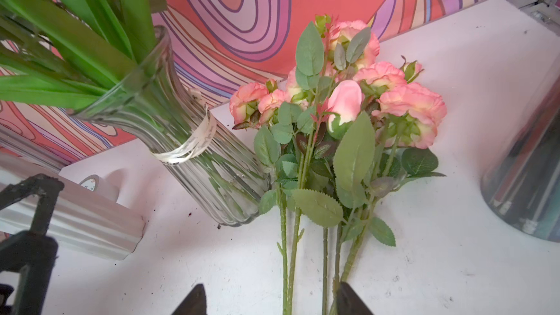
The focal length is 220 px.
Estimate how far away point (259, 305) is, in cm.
24.7
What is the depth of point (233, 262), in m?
0.29
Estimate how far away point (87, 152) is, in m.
0.68
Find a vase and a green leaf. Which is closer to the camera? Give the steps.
Vase: pixel (149, 105), depth: about 16.9 cm
Green leaf: pixel (320, 207), depth: about 22.7 cm
Depths: 16.9 < 22.7
Answer: vase
